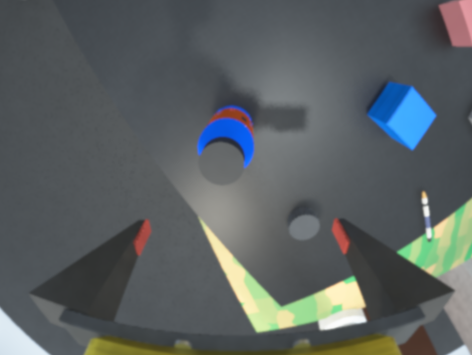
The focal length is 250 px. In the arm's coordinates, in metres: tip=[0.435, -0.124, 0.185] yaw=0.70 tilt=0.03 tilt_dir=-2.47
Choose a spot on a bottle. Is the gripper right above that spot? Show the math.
Bottle: pixel (224, 148)
Going straight down, the gripper lands at: (245, 144)
Offset right in the picture: about -0.011 m
Offset up in the picture: about 0.030 m
Picture right, in the arm's axes = (cos(yaw), sin(yaw)) = (cos(0.70), sin(0.70)) = (0.765, 0.644)
Picture up, in the arm's axes = (-sin(yaw), cos(yaw)) = (-0.644, 0.765)
Move = offset right * picture right + offset up * picture up = -0.011 * (0.765, 0.644) + 0.030 * (-0.644, 0.765) = (-0.028, 0.016) m
New position = tip + move = (0.435, -0.124) + (-0.028, 0.016) = (0.407, -0.108) m
Length of the move = sqrt((-0.028)^2 + 0.016^2) = 0.032 m
Lined up (within 0.02 m)? 0.032 >= 0.02, so no
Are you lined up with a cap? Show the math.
Cap: pixel (303, 223)
Going straight down, the gripper lands at: (245, 144)
Offset right in the picture: about 0.068 m
Offset up in the picture: about -0.091 m
Picture right, in the arm's axes = (cos(yaw), sin(yaw)) = (cos(0.70), sin(0.70)) = (0.765, 0.644)
Picture up, in the arm's axes = (-sin(yaw), cos(yaw)) = (-0.644, 0.765)
Move = offset right * picture right + offset up * picture up = 0.068 * (0.765, 0.644) + (-0.091) * (-0.644, 0.765) = (0.111, -0.026) m
New position = tip + move = (0.435, -0.124) + (0.111, -0.026) = (0.546, -0.150) m
Length of the move = sqrt(0.111^2 + (-0.026)^2) = 0.114 m
Lined up (within 0.02 m)? 0.114 >= 0.02, so no
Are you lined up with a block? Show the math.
Block: pixel (402, 114)
Going straight down, the gripper lands at: (245, 144)
Offset right in the picture: about 0.150 m
Offset up in the picture: about 0.046 m
Picture right, in the arm's axes = (cos(yaw), sin(yaw)) = (cos(0.70), sin(0.70)) = (0.765, 0.644)
Picture up, in the arm's axes = (-sin(yaw), cos(yaw)) = (-0.644, 0.765)
Move = offset right * picture right + offset up * picture up = 0.150 * (0.765, 0.644) + 0.046 * (-0.644, 0.765) = (0.085, 0.132) m
New position = tip + move = (0.435, -0.124) + (0.085, 0.132) = (0.520, 0.008) m
Length of the move = sqrt(0.085^2 + 0.132^2) = 0.157 m
Lined up (within 0.02 m)? 0.157 >= 0.02, so no
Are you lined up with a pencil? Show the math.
Pencil: pixel (426, 216)
Going straight down, the gripper lands at: (245, 144)
Offset right in the picture: about 0.266 m
Offset up in the picture: about -0.104 m
Picture right, in the arm's axes = (cos(yaw), sin(yaw)) = (cos(0.70), sin(0.70)) = (0.765, 0.644)
Picture up, in the arm's axes = (-sin(yaw), cos(yaw)) = (-0.644, 0.765)
Move = offset right * picture right + offset up * picture up = 0.266 * (0.765, 0.644) + (-0.104) * (-0.644, 0.765) = (0.270, 0.092) m
New position = tip + move = (0.435, -0.124) + (0.270, 0.092) = (0.705, -0.032) m
Length of the move = sqrt(0.270^2 + 0.092^2) = 0.285 m
Lined up (within 0.02 m)? 0.285 >= 0.02, so no
